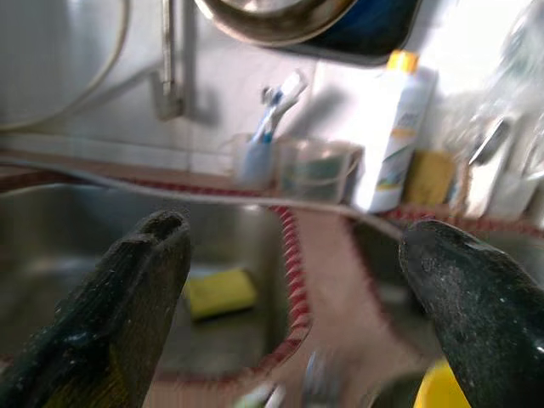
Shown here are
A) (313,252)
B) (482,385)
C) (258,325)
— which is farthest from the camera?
(258,325)

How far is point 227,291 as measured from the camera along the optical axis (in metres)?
0.521

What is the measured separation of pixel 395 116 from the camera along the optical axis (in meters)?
0.463

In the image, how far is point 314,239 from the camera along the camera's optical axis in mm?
432

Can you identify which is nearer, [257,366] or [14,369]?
[14,369]

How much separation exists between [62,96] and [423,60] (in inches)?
22.43

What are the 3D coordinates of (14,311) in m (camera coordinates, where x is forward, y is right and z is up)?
(0.466, -0.353, -0.148)

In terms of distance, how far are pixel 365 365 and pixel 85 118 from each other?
546mm

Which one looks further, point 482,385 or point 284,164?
point 284,164

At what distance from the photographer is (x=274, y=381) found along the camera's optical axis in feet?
0.768

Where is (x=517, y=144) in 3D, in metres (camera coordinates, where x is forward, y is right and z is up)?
(0.510, 0.364, 0.086)

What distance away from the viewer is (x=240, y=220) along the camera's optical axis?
52.9 cm

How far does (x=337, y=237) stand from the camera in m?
0.442

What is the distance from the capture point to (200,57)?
1.718 ft

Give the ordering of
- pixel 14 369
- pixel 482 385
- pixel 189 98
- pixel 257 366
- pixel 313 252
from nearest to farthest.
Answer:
pixel 14 369
pixel 482 385
pixel 257 366
pixel 313 252
pixel 189 98

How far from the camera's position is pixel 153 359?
2.96 inches

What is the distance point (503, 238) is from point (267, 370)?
49.2cm

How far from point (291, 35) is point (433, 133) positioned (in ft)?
0.890

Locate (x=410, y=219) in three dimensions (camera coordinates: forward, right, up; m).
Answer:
(0.541, 0.217, -0.027)

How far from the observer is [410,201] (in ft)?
1.924

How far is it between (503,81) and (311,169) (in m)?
0.295

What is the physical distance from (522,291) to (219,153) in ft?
1.802

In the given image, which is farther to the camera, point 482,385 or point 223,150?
point 223,150
